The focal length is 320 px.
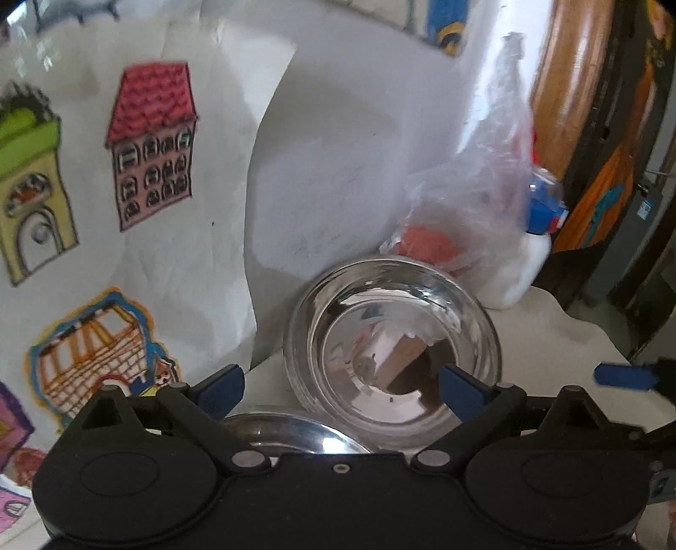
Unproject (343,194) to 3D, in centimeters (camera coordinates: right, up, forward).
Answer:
(0.2, 7.2, 22.7)

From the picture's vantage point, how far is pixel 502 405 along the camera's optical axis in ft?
0.259

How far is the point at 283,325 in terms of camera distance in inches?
10.12

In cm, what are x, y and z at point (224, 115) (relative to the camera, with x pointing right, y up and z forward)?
(-5.0, 7.6, 11.5)

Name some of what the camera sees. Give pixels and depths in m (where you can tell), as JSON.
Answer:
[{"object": "wall", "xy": [324, 169], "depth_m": 0.196}, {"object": "shiny steel plate", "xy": [392, 351]}]

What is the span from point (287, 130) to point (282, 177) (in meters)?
0.028

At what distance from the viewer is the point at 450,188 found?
246 mm

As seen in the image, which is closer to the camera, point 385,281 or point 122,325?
point 122,325

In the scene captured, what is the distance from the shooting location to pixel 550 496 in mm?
41

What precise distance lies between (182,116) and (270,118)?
0.050 metres

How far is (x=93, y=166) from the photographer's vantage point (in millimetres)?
83

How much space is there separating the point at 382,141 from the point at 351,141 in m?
0.041

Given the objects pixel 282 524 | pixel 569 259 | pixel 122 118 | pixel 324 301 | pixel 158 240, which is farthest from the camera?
pixel 569 259

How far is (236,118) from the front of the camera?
119 mm

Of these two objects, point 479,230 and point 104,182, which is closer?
point 104,182

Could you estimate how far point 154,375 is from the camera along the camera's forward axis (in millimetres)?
157

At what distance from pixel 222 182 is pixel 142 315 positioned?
3.10 inches

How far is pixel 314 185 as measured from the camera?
197 millimetres
